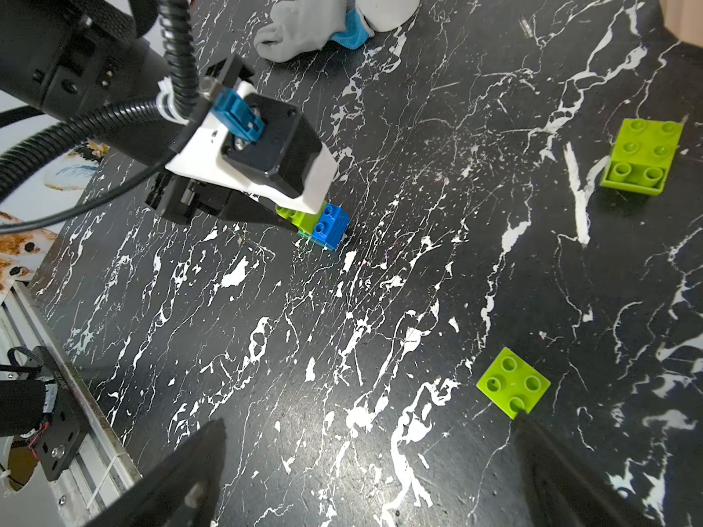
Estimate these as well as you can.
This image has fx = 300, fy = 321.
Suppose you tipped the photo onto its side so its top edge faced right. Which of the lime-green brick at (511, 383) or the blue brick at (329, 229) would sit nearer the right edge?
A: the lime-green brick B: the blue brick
B: the blue brick
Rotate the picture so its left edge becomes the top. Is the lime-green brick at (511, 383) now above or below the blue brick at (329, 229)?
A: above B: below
B: below
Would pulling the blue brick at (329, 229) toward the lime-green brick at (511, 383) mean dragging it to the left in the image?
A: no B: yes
A: no
